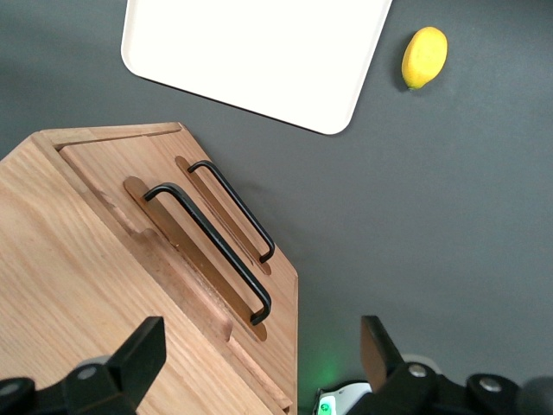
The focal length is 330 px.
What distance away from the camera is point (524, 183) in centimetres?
55.0

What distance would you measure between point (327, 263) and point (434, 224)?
0.656 ft

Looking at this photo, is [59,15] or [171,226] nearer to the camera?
[171,226]

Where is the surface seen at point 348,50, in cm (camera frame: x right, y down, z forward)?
(10.4, -24.0, 50.7)

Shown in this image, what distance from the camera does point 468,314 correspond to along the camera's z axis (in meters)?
0.626

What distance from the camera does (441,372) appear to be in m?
0.667

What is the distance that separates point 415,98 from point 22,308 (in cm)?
55.7

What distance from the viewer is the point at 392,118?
533mm

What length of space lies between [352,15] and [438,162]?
0.268 metres

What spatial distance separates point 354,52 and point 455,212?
31.6 centimetres

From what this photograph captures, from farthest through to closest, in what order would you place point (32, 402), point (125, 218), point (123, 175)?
point (123, 175)
point (125, 218)
point (32, 402)

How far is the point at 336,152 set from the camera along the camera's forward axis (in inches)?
21.85

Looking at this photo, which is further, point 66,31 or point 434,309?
point 434,309

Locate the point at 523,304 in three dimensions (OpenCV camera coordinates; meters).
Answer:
(0.451, 0.181, 0.613)

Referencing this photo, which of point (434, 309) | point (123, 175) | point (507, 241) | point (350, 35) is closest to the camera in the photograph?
point (123, 175)

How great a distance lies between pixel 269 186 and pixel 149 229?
309mm

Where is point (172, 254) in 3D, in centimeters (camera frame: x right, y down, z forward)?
(-9.7, 4.2, 29.9)

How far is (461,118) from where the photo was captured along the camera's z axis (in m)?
0.527

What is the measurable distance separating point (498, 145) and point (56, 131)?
600 millimetres

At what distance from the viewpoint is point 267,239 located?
463 mm

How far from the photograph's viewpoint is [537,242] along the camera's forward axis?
0.577m

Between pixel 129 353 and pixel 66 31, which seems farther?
pixel 66 31

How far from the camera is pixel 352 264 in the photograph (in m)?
0.612
